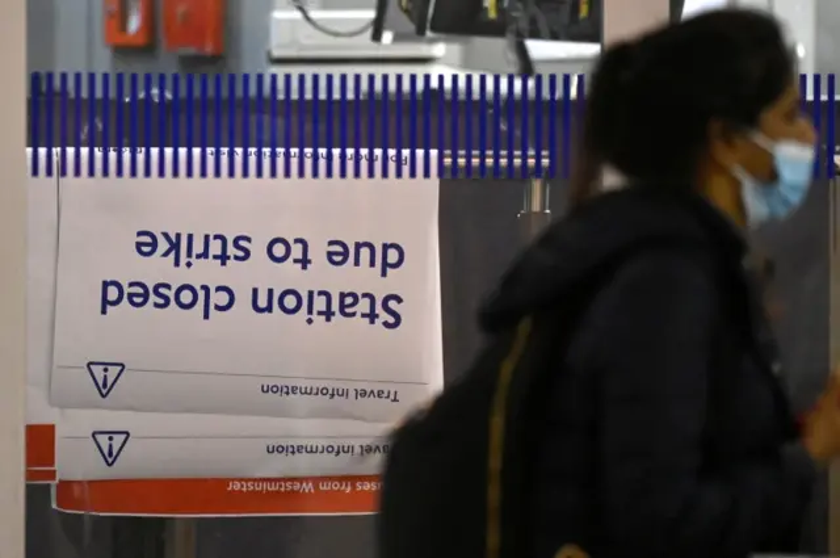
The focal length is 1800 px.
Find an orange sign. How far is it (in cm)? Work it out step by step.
Position in the image: (223, 495)
Opposite edges: (55, 498), (378, 495)
Size in pixels = √((378 − 55)² + (498 − 495)²) = 323 px
Physical size ≈ 38.5 cm
Distance from the camera = focal length × physical size ÷ size in pixels = 1800 × 38.5 ÷ 323 = 214.6 cm
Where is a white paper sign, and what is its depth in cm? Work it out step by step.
Position in the image: (248, 296)
Opposite edges: (57, 296), (437, 298)
Size in pixels = √((437 − 57)² + (298 − 296)²) = 380 px
Physical size ≈ 44.9 cm
Distance from the camera = focal length × physical size ÷ size in pixels = 1800 × 44.9 ÷ 380 = 212.7 cm
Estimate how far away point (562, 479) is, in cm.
144.4
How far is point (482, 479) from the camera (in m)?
1.46
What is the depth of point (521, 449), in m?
1.44
